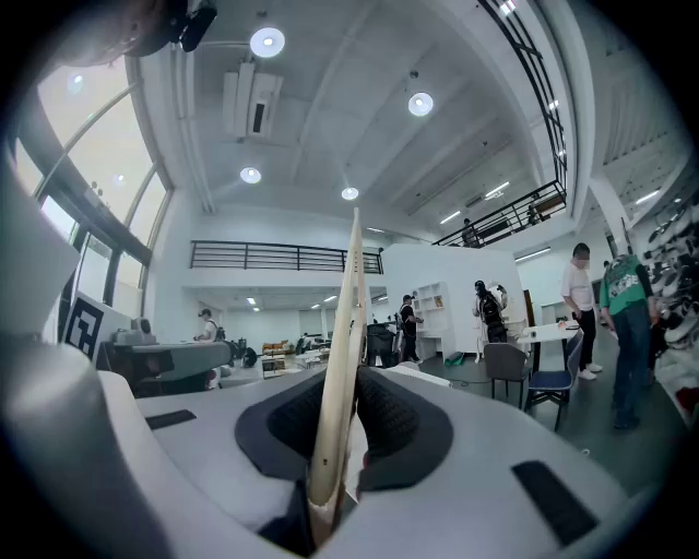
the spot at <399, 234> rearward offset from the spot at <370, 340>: 449 cm
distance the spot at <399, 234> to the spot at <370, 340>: 570 cm
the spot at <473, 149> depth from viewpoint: 374 cm
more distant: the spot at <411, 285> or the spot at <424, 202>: the spot at <424, 202>
